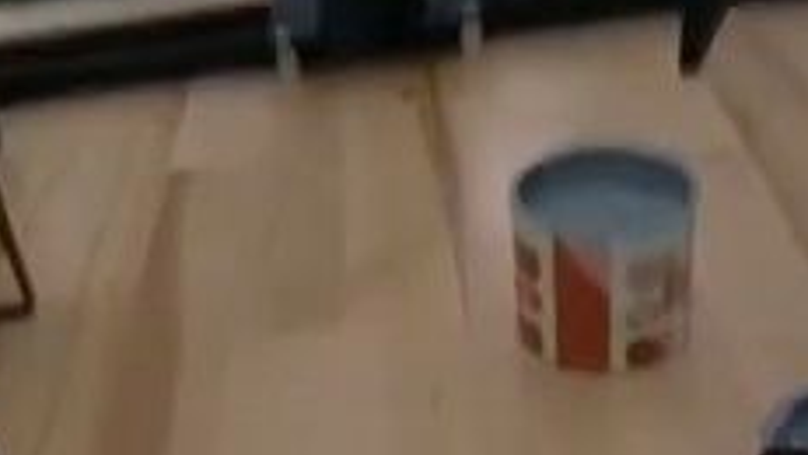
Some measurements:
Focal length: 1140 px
Operator: The can at column 606, row 197 — how wide is it in reality?
A: 21.3 centimeters B: 5.8 centimeters C: 11.1 centimeters D: 40.8 centimeters
Robot: B
Operator: At what distance from the camera does the can at column 606, row 197 appear?
A: 19.7 centimeters B: 40.1 centimeters
Robot: B
